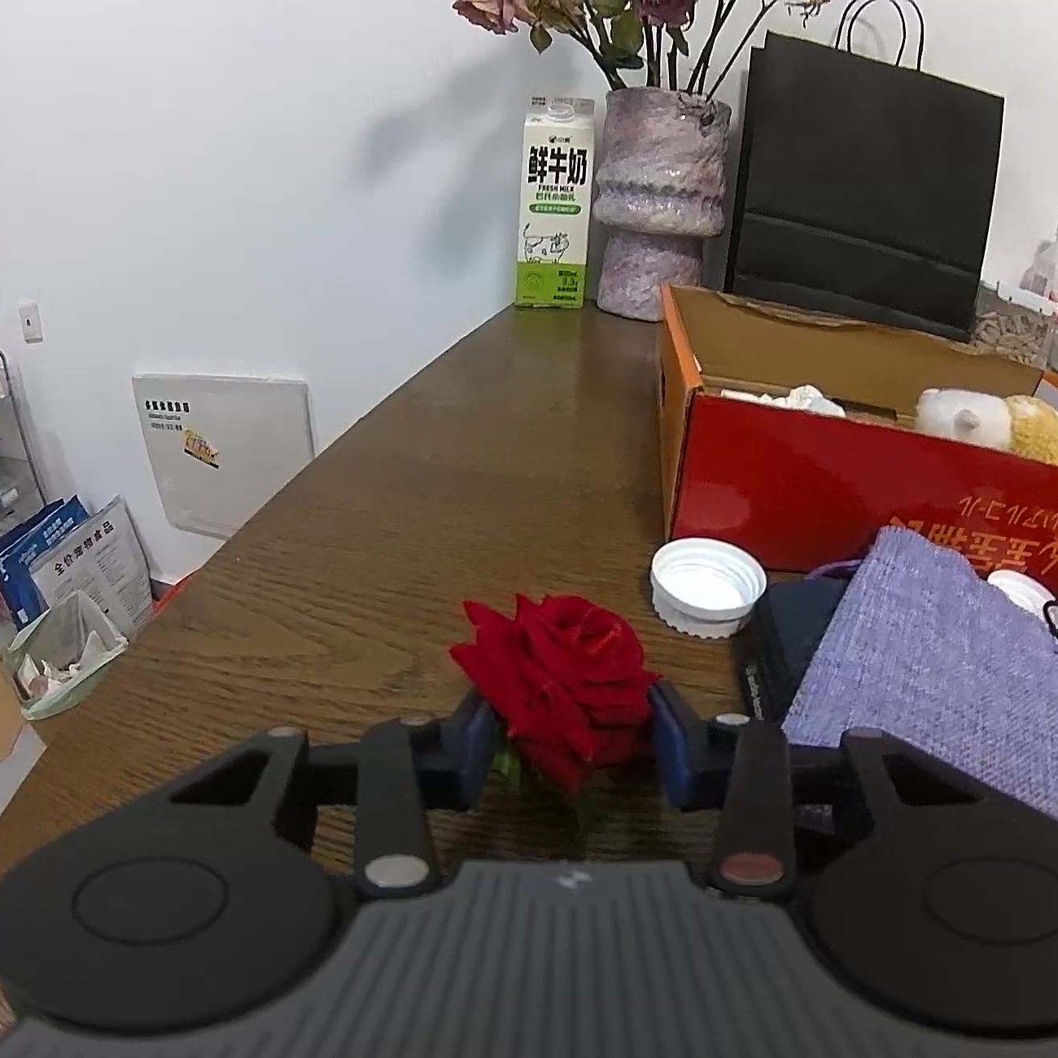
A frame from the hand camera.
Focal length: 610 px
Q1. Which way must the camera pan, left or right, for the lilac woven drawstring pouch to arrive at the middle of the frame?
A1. right

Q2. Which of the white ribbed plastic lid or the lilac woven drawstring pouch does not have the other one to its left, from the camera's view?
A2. the white ribbed plastic lid

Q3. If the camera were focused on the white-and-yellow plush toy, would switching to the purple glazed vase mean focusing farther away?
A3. yes

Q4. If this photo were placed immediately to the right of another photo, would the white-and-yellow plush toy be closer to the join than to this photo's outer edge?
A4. no

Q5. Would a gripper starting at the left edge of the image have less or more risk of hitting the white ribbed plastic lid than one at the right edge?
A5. less

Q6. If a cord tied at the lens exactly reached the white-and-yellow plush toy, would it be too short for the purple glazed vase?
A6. yes

